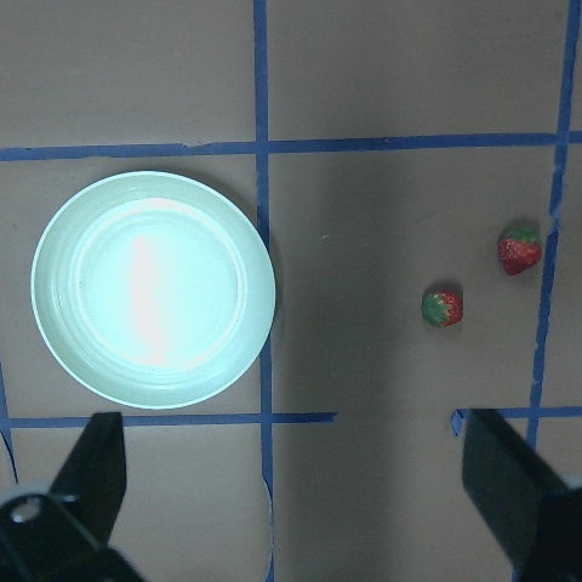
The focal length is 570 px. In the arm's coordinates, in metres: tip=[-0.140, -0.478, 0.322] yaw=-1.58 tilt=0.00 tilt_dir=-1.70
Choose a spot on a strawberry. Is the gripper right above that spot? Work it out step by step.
Strawberry: pixel (521, 243)
Spot straight below the gripper: (272, 256)
Gap right in the image: about 0.193 m
Gap up in the image: about 0.012 m
Image right, in the arm's axes = (cos(yaw), sin(yaw)) = (cos(-1.58), sin(-1.58)) = (-0.009, -1.000)
Image up, in the arm's axes = (-sin(yaw), cos(yaw)) = (1.000, -0.009)
Move = gap right * image right + gap up * image up = 0.193 * (-0.009, -1.000) + 0.012 * (1.000, -0.009) = (0.010, -0.193) m
New position = tip + move = (-0.140, -0.478) + (0.010, -0.193) = (-0.130, -0.671) m
Length of the move = sqrt(0.010^2 + (-0.193)^2) = 0.193 m
Lined up (within 0.02 m)? 0.193 >= 0.02, so no
